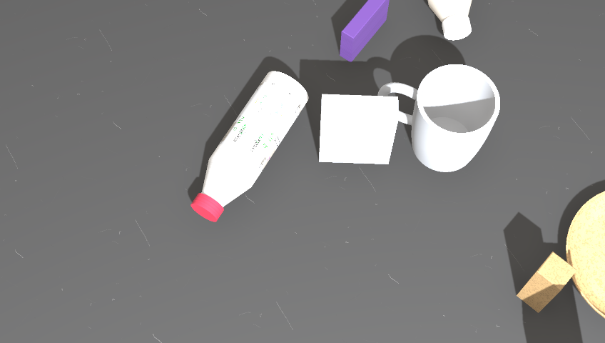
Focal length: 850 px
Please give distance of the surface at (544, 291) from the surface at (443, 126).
21.1 centimeters
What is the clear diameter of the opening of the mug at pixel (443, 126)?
7.0 centimeters
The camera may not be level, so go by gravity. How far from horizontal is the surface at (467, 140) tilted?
90 degrees
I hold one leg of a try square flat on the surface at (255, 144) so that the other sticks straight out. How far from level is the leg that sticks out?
61 degrees
